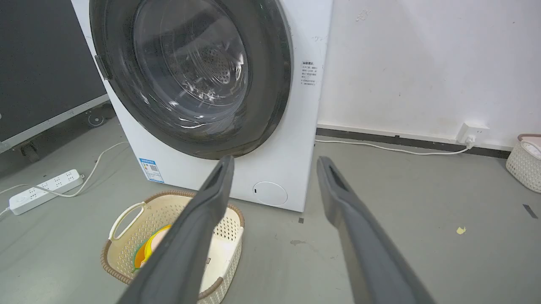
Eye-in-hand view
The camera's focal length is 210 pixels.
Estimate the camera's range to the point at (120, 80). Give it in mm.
approx. 525 mm
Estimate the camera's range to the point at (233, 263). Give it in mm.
approx. 486 mm
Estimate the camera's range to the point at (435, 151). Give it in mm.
approx. 964 mm
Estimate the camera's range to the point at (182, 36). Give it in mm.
approx. 481 mm
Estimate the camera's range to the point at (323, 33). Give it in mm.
approx. 372 mm
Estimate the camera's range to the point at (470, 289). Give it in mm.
approx. 500 mm
